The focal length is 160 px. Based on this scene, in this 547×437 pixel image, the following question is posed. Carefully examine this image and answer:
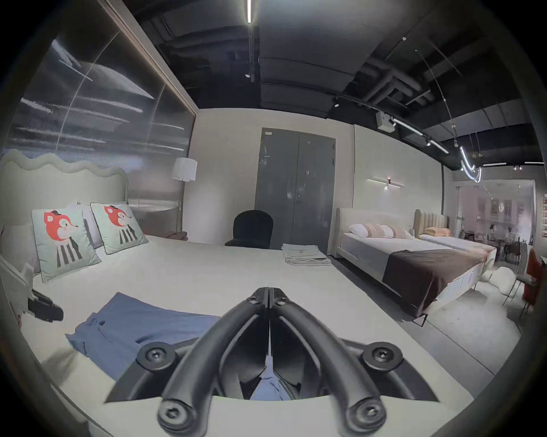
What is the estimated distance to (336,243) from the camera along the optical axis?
278.5 cm

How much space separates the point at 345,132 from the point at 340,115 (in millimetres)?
388

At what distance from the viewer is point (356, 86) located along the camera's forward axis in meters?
2.36

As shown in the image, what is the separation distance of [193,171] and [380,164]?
3572mm

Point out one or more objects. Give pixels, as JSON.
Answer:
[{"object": "T-shirt", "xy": [142, 322]}]

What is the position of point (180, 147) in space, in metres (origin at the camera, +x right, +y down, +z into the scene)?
(-1.602, -1.235, 2.318)

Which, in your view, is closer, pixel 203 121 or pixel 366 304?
pixel 366 304

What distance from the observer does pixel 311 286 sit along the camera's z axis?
0.71 metres

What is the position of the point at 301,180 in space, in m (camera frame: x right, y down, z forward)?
(0.503, -0.699, 2.824)

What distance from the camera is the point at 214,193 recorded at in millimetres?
2690

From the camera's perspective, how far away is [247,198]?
2766 millimetres

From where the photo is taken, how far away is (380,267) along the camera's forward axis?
152.5cm

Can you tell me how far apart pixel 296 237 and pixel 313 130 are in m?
2.07

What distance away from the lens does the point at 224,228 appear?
9.033 feet

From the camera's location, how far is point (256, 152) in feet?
8.90

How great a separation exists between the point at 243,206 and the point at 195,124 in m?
1.91

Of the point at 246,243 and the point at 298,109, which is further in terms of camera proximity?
the point at 298,109

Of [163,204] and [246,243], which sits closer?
[246,243]
